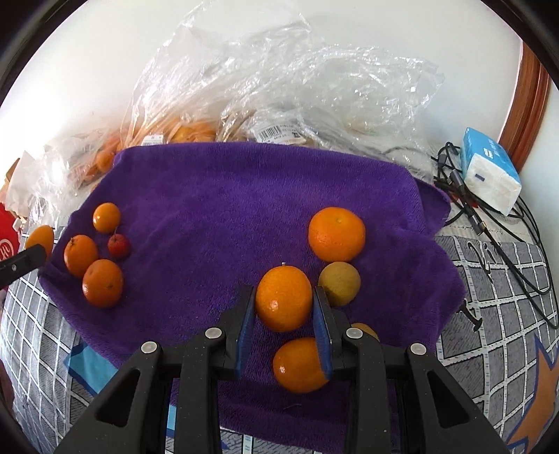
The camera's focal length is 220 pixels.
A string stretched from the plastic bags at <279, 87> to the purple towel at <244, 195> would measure 15 cm.
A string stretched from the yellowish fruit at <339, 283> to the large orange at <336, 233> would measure 3 cm.
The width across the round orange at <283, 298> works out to 3 cm.
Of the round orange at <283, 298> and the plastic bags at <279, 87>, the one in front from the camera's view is the round orange.
